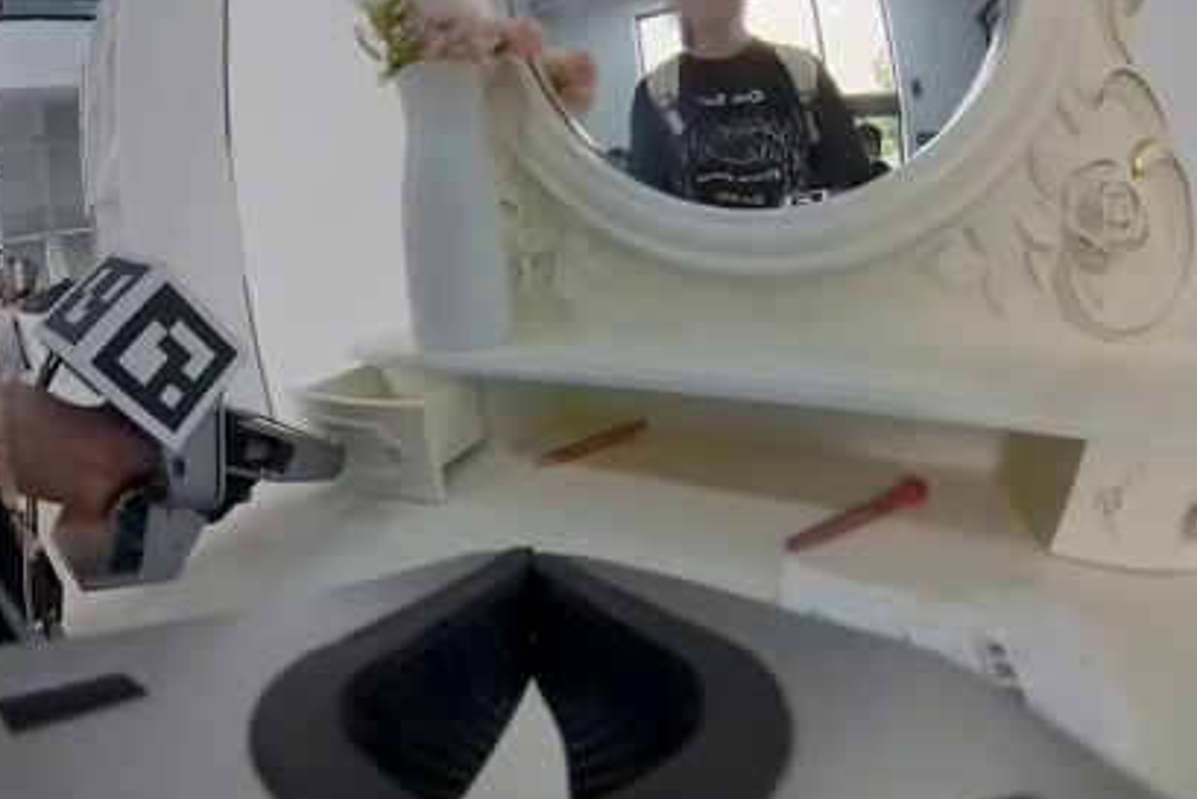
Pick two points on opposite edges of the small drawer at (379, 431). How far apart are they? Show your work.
Physical size ≈ 12.8 cm
Edge pixels: (306, 419), (471, 447)
Apparent size = √((471 − 306)² + (447 − 419)²) = 167 px
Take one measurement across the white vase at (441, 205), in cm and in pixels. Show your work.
Physical size ≈ 7.9 cm
Edge pixels: (402, 210), (498, 200)
Apparent size = √((498 − 402)² + (210 − 200)²) = 97 px
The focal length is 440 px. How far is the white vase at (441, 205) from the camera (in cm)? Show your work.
Depth = focal length × physical size ÷ apparent size = 440 × 7.9 ÷ 97 = 35.8 cm
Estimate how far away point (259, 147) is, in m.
0.76
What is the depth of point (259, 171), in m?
0.77
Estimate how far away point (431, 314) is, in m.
0.34
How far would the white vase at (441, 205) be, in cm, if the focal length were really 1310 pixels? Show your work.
Depth = focal length × physical size ÷ apparent size = 1310 × 7.9 ÷ 97 = 106.7 cm
